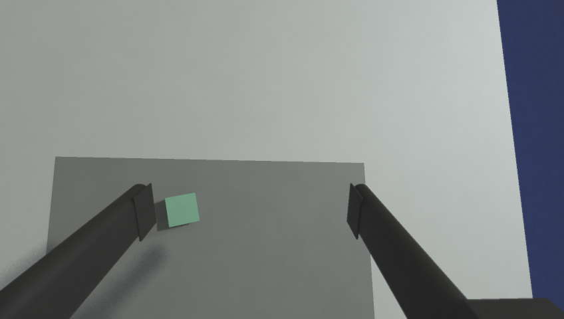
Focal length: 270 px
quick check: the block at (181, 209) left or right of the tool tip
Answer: Left.
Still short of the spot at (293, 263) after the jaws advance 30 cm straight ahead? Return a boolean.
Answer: False
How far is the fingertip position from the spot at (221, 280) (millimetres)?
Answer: About 258 mm.
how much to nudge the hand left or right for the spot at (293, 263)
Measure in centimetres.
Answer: 4 cm right.
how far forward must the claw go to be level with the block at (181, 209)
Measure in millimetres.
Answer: About 164 mm.
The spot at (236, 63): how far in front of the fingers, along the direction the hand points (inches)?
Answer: About 12 in.
